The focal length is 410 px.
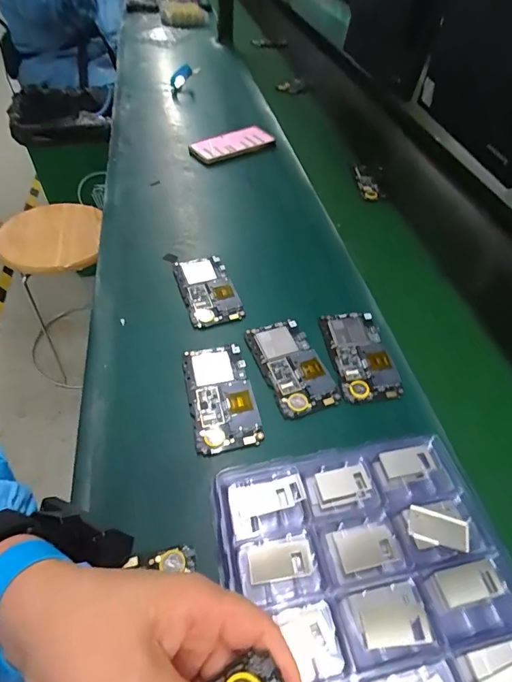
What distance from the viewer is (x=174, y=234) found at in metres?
0.611

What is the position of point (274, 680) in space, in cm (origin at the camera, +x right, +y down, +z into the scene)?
(0.8, 15.2, 18.5)

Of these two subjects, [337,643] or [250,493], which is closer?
[337,643]

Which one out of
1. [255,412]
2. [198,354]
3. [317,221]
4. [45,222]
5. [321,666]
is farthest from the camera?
[45,222]

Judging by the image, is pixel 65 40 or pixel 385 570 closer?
pixel 385 570

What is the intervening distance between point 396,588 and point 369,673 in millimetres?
54

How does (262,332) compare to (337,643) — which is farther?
(262,332)

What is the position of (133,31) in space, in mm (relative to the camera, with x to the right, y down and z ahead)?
(-397, -1006, 1342)

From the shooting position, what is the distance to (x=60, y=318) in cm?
144.3

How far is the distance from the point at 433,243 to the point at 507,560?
22.22 inches

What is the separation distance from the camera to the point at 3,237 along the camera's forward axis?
3.524 ft

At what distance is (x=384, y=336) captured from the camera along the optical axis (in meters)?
0.497

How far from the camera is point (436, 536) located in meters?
0.315

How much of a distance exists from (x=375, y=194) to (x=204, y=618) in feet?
2.348

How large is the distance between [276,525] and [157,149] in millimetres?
755

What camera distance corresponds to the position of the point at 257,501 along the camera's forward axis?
330 mm

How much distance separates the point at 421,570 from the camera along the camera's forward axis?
301 millimetres

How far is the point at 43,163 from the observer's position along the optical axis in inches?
51.23

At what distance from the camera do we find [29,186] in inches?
65.76

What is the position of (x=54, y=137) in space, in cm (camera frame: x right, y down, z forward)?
(-56.4, -57.1, 115.7)

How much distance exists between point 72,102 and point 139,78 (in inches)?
18.37

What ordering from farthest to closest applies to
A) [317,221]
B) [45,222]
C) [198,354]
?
[45,222], [317,221], [198,354]

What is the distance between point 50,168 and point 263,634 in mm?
1475
